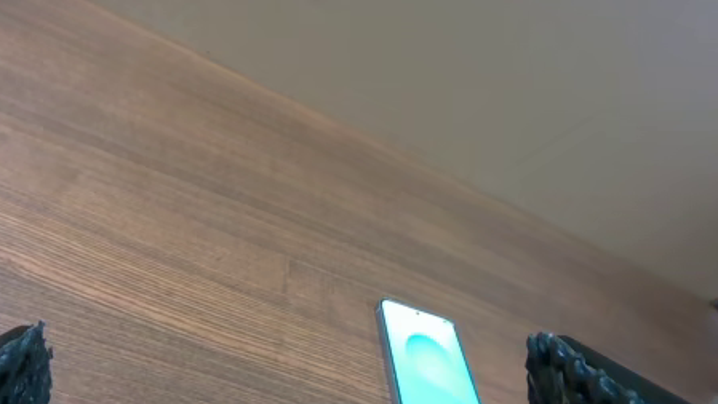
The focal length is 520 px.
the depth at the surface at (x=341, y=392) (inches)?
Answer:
12.8 in
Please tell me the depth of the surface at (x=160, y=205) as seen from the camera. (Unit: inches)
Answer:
14.1 in
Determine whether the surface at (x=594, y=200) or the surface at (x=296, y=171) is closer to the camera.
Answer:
the surface at (x=296, y=171)
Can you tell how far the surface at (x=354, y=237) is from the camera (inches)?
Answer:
18.2 in
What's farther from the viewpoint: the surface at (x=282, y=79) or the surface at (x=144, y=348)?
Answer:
the surface at (x=282, y=79)
